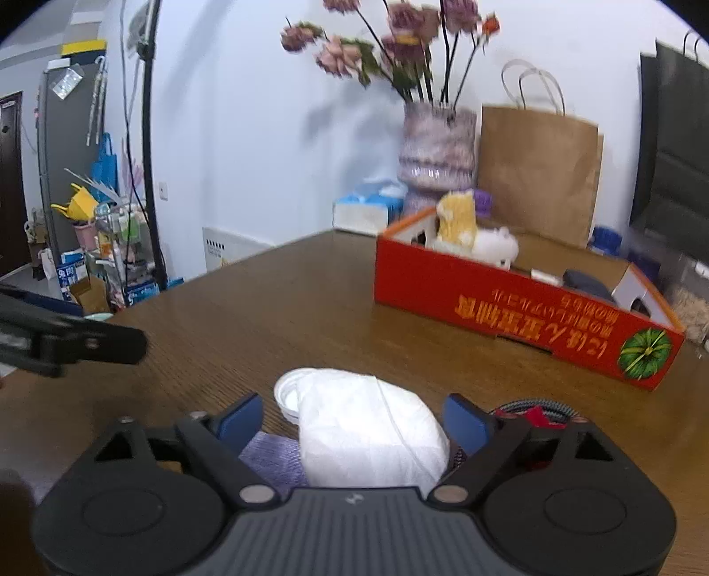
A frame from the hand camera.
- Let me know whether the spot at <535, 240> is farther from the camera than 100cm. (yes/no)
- no
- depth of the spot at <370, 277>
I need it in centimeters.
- ~39.9cm
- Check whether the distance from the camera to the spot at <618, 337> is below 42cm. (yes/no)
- yes
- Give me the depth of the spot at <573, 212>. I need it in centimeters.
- ~40.1cm
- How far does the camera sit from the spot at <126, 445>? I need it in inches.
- ~2.7in
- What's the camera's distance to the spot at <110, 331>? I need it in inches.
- ~4.9in
